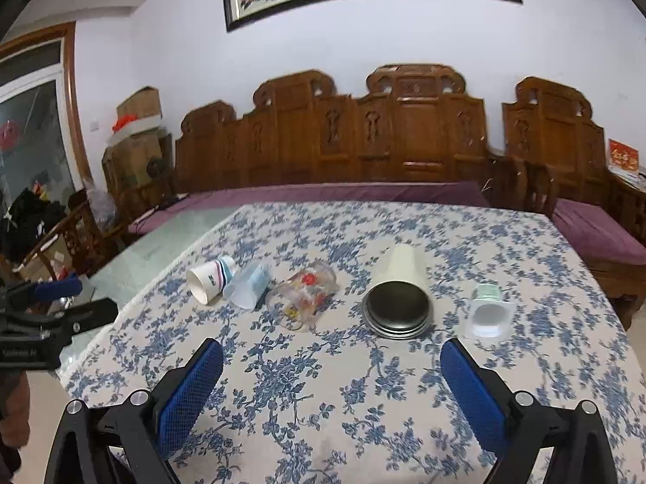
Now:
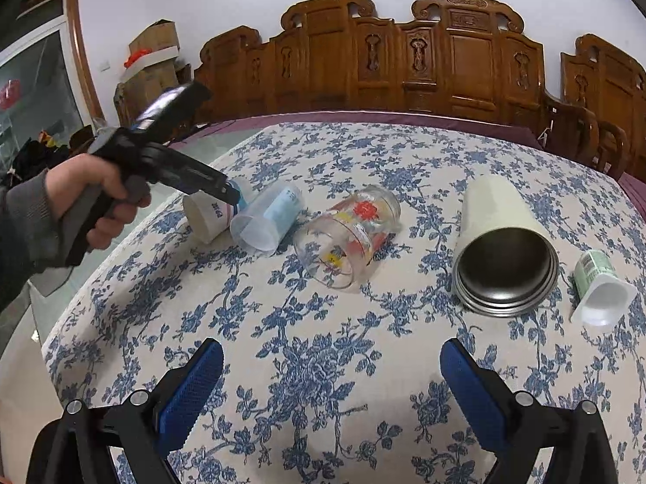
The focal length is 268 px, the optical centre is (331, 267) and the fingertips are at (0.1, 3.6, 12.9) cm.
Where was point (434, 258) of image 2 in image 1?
[360, 307]
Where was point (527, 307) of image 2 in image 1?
[421, 331]
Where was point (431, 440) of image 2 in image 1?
[353, 413]
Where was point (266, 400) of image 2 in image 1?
[251, 396]
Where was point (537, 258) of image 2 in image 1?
[421, 299]
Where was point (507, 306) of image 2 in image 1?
[406, 332]
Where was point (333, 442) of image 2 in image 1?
[293, 416]
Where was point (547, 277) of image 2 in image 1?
[429, 311]
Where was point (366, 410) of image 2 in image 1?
[313, 397]
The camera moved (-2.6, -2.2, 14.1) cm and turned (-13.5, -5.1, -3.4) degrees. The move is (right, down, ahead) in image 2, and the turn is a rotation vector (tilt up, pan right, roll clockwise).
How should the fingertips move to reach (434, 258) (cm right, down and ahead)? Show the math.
Same point in image 1: (360, 307)
Lens distortion: too large to triangulate
Estimated depth ≈ 25.7 cm
Right of the camera ≈ 10.4 cm
Down from the camera ≈ -0.9 cm
From the fingertips = (right, down, depth) - fingertips = (10.4, -0.9, 25.7) - (0.1, 3.6, 12.9) = (10.3, -4.5, 12.8) cm
Would closing now pinch that exact spot? no
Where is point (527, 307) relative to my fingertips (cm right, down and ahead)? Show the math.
Same point in image 1: (421, 331)
Lens distortion: too large to triangulate
Estimated depth ≈ 18.2 cm
Right of the camera ≈ 16.7 cm
Down from the camera ≈ 3.5 cm
From the fingertips = (right, down, depth) - fingertips = (16.7, 3.5, 18.2) - (0.1, 3.6, 12.9) = (16.6, -0.1, 5.3) cm
Would closing now pinch that exact spot? no
